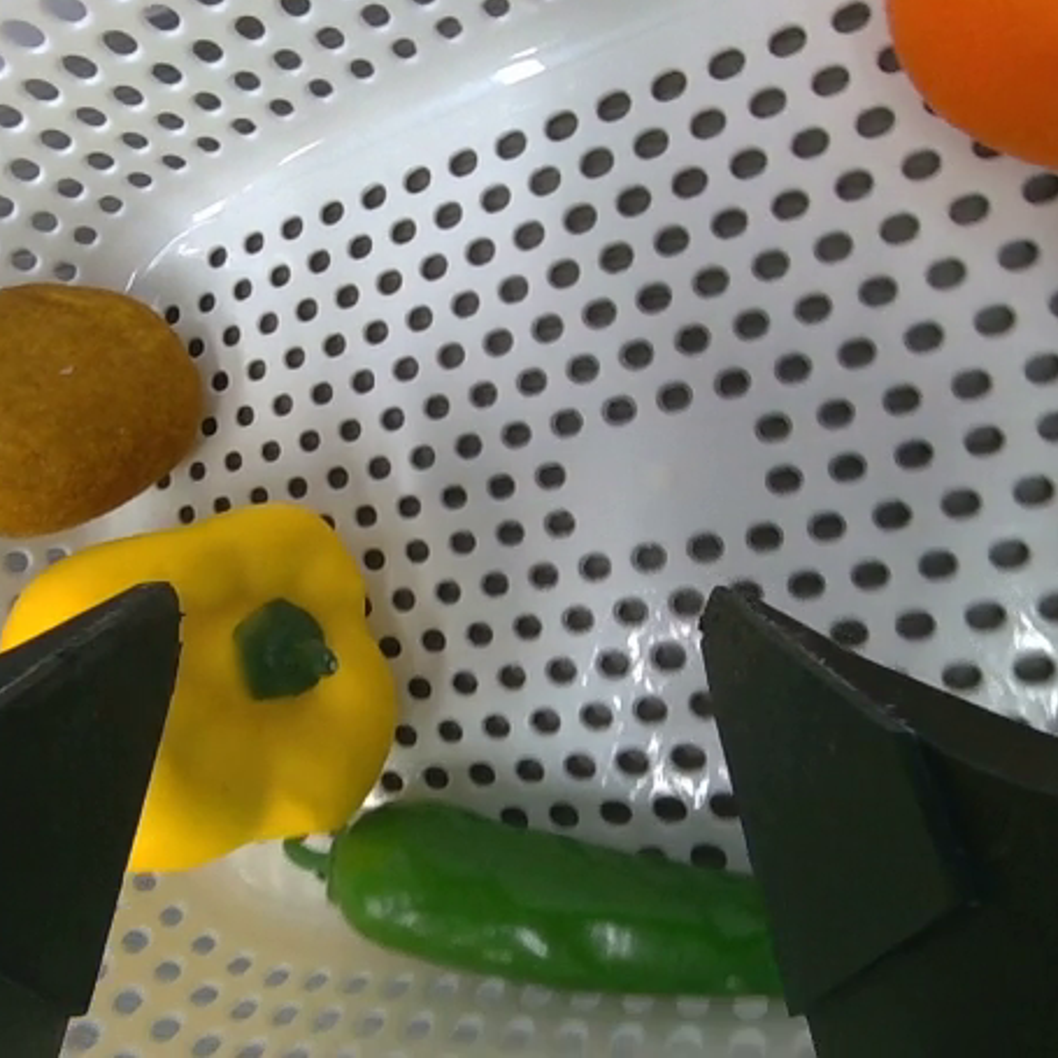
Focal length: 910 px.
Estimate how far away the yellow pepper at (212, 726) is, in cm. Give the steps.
Physical size ≈ 6.1 cm
Endpoints: (163, 533), (242, 842)
Apparent size = √((242 − 163)² + (842 − 533)²) = 319 px
Distance from the camera = focal length × physical size ÷ apparent size = 910 × 6.1 ÷ 319 = 17.4 cm
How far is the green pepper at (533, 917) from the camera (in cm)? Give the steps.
Physical size ≈ 2.7 cm
Endpoints: (519, 979), (552, 836)
Apparent size = √((552 − 519)² + (979 − 836)²) = 147 px
Distance from the camera = focal length × physical size ÷ apparent size = 910 × 2.7 ÷ 147 = 16.7 cm
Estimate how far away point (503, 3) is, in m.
0.188
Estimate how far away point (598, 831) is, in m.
0.199
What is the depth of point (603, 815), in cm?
19.9
